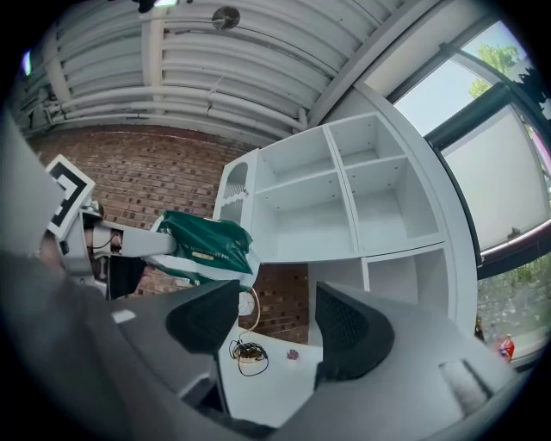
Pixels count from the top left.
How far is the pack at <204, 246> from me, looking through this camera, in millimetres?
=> Roughly 158 mm from the viewpoint.
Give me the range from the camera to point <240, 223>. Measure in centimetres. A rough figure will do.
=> Around 57 cm.
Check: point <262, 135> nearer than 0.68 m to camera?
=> nope
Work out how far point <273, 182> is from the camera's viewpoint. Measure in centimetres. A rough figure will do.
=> I'd say 83 cm.
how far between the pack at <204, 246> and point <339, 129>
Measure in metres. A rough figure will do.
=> Around 0.75 m.
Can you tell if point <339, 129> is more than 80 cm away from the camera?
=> nope
